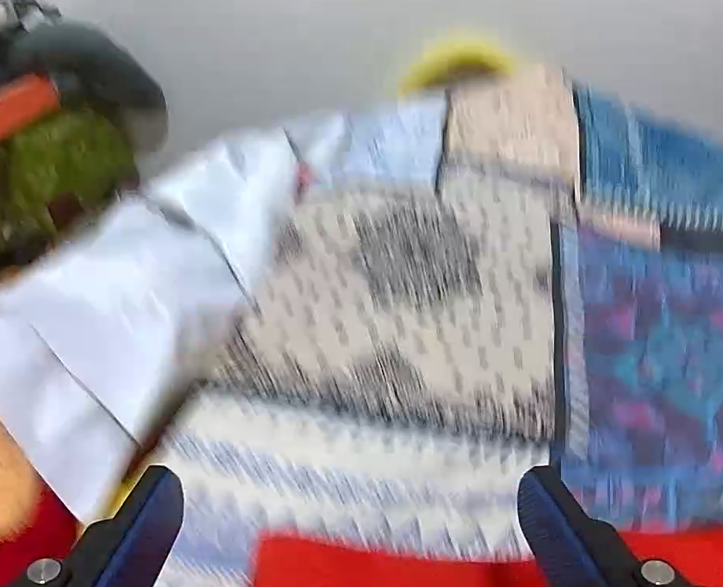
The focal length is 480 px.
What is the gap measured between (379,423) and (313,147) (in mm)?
338

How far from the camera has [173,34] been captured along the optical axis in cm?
113.1

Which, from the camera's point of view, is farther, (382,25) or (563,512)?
(382,25)

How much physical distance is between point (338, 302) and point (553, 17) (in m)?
1.051

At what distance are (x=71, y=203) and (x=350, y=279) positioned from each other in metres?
1.076

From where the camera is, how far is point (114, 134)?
1250 mm

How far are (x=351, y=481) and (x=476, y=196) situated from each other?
0.854 feet

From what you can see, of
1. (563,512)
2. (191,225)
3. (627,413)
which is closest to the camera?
(563,512)

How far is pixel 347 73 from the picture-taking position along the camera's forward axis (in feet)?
3.833

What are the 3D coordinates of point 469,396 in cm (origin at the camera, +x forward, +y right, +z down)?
(28.6, 6.6, 6.2)

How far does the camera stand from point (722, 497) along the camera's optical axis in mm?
187

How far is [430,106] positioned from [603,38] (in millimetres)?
843

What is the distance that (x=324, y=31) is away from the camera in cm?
110.0

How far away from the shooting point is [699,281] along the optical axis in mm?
355

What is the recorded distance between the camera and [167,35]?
1.133 meters

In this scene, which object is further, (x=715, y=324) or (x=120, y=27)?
(x=120, y=27)

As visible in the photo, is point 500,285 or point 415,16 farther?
point 415,16

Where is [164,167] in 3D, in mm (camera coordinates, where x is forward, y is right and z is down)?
(1419, -621, -413)

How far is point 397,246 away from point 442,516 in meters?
0.204

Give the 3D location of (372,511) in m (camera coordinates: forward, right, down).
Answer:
(0.238, 0.006, 0.115)

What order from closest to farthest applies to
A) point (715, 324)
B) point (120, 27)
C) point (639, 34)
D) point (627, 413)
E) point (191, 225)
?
point (627, 413) < point (715, 324) < point (191, 225) < point (639, 34) < point (120, 27)

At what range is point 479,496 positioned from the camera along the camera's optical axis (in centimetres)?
23.8

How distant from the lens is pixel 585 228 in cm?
38.5
